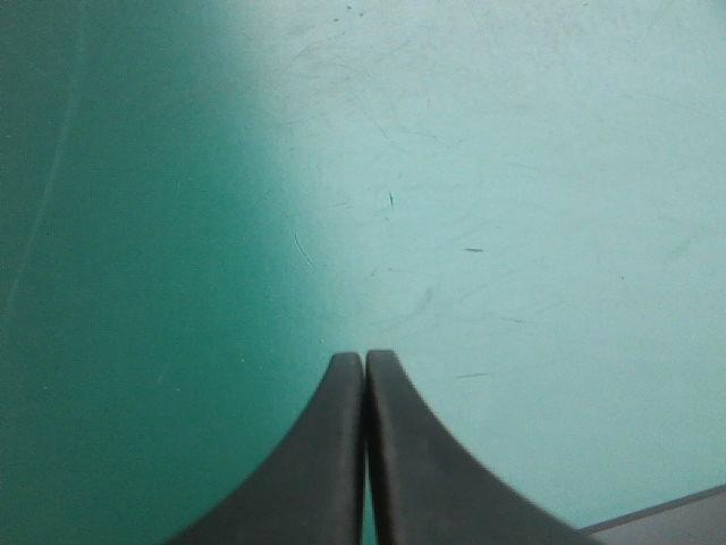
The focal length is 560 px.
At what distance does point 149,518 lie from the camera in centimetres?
22.8

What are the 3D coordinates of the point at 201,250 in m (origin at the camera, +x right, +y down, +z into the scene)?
(-0.079, 0.003, 0.284)

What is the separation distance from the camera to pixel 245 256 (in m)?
0.282

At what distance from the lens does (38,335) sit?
0.267m

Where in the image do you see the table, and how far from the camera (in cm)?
(635, 460), 23.2 cm

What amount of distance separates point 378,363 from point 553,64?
0.280m

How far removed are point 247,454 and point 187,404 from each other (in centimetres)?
3.6

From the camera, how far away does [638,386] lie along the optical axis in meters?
0.246

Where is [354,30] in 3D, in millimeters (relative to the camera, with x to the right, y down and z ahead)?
(-2, -133, 350)

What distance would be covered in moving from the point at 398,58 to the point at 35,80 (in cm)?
21.9

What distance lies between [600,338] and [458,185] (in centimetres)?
10.1

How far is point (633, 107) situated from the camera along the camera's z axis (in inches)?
12.38

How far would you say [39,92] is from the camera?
337mm

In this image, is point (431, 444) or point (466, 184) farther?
point (466, 184)

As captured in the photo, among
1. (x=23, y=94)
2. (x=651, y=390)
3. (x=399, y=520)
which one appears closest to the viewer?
(x=399, y=520)

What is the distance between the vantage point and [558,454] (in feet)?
0.767

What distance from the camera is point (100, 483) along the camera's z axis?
0.772ft

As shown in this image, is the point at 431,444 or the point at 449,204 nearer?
the point at 431,444
